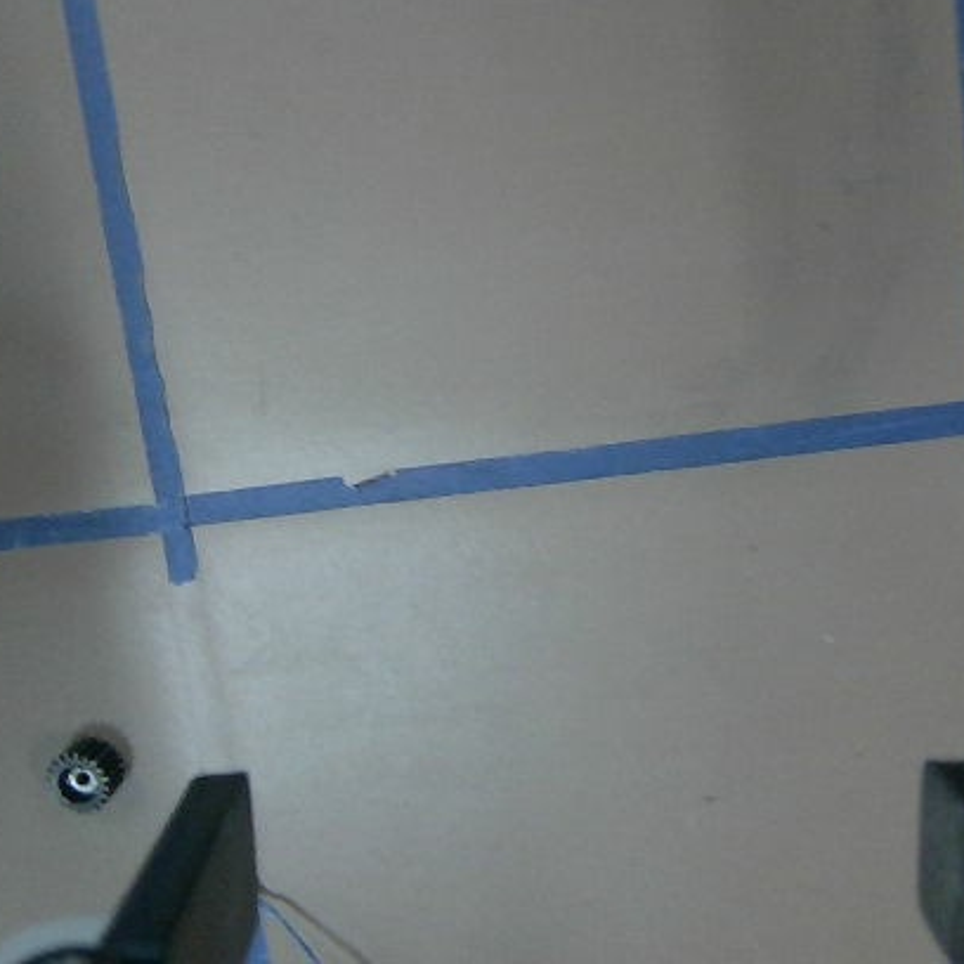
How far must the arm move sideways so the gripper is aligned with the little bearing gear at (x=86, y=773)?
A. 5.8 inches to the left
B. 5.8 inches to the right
A
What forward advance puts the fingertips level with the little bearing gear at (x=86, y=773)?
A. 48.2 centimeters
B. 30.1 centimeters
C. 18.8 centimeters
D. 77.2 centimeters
C
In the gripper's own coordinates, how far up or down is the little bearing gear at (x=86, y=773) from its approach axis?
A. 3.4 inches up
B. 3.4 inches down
B
